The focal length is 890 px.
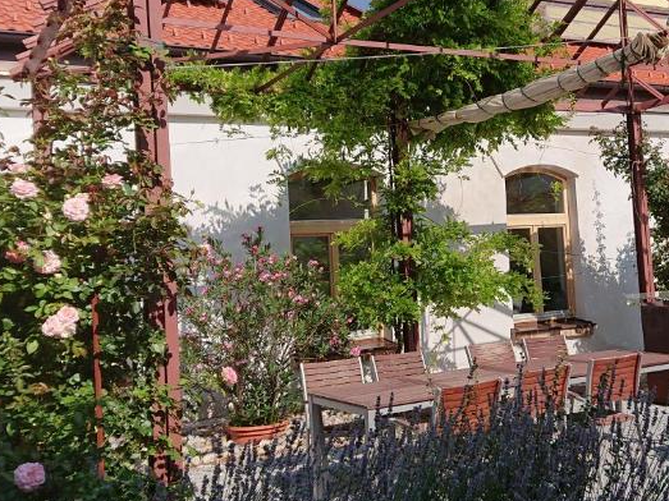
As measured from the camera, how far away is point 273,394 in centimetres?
755

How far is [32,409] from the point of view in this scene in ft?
11.0

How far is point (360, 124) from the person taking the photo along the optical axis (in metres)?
7.74

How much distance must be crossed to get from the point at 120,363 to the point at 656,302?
19.4 ft

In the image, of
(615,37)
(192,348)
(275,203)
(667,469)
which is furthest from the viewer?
(615,37)

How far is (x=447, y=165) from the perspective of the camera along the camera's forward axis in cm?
814

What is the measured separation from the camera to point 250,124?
327 inches

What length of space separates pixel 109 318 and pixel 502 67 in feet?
17.3

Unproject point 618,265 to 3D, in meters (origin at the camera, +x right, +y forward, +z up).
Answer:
(3.42, 10.40, -0.18)

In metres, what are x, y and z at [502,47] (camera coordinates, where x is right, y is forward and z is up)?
(1.43, 7.44, 1.73)

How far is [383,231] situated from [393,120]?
40.0 inches

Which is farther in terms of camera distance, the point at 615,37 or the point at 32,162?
the point at 615,37

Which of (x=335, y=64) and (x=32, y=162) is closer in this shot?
(x=32, y=162)

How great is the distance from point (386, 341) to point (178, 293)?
17.9ft

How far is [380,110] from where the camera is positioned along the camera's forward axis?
303 inches

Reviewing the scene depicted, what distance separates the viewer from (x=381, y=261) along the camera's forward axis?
25.7 ft

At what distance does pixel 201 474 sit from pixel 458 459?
11.5 feet

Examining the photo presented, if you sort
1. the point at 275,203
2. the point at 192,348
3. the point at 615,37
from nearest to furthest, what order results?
the point at 192,348, the point at 275,203, the point at 615,37

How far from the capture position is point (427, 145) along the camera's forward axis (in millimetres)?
8311

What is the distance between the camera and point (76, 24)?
3.93 meters

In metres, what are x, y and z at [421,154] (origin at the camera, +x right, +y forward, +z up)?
(0.82, 8.35, 0.91)

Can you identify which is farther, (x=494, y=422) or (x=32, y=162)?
(x=32, y=162)

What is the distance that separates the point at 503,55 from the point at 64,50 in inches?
143
